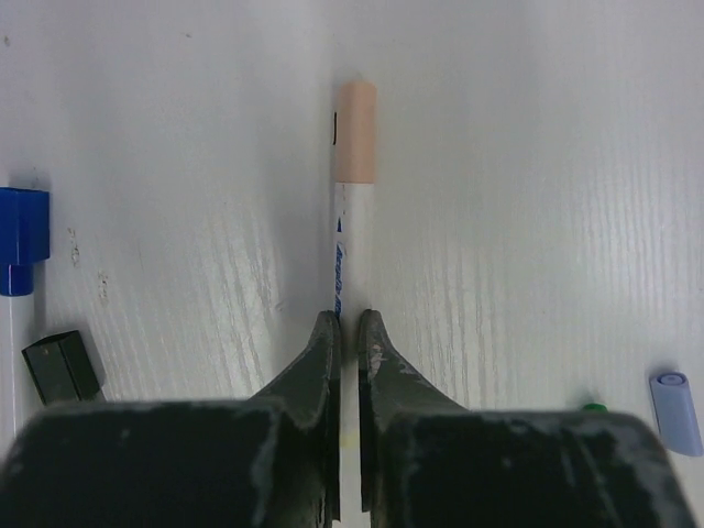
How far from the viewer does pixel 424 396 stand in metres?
0.077

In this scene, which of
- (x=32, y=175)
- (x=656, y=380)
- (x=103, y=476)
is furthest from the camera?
(x=656, y=380)

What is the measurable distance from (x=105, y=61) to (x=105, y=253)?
0.060m

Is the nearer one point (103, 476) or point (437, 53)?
point (103, 476)

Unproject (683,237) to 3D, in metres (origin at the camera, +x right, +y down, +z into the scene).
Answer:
(0.118, -0.009, 0.154)

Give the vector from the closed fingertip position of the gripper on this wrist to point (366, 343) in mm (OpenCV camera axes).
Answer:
(4, 1, -41)

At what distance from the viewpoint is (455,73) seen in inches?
5.45

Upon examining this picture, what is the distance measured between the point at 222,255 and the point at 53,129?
0.212ft

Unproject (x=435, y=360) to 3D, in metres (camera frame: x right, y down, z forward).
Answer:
(0.028, 0.035, 0.156)

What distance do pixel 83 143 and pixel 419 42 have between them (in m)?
0.111

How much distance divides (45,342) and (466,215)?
0.144 metres

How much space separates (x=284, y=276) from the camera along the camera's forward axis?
14.6cm

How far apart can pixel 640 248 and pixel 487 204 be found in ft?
0.197

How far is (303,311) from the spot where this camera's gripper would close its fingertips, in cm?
1.7

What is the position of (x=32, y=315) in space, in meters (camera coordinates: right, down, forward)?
(-0.107, 0.017, 0.139)

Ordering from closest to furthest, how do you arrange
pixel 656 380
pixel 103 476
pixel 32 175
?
pixel 103 476 < pixel 32 175 < pixel 656 380

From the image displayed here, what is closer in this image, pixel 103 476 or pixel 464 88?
pixel 103 476

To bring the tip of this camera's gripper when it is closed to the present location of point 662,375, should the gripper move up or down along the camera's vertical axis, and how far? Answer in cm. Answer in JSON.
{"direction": "down", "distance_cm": 2.4}

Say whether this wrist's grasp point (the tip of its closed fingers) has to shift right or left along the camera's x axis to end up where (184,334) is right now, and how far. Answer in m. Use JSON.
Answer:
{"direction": "left", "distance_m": 0.058}

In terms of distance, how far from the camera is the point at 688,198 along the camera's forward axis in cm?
15.2

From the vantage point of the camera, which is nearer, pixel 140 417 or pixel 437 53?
pixel 140 417

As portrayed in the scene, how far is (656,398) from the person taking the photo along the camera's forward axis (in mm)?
164

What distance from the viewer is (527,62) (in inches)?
5.49

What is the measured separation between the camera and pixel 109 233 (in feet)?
0.458

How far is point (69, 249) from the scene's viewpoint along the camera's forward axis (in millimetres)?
140

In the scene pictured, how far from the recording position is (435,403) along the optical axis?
74mm

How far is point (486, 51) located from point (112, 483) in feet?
0.489
